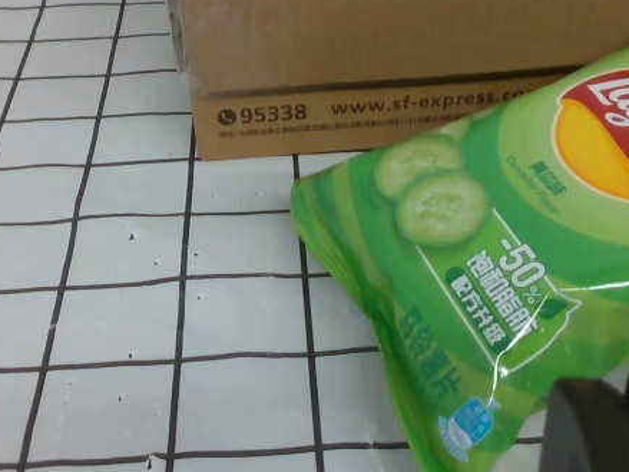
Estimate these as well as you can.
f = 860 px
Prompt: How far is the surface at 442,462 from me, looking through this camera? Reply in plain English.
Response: I'd say 10.7in.

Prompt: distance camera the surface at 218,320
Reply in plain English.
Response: It's about 13.4in away.

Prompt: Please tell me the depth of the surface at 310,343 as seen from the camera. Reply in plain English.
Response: Somewhere near 13.0in.

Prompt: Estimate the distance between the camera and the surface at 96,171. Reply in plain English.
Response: It's roughly 16.2in from the lens.

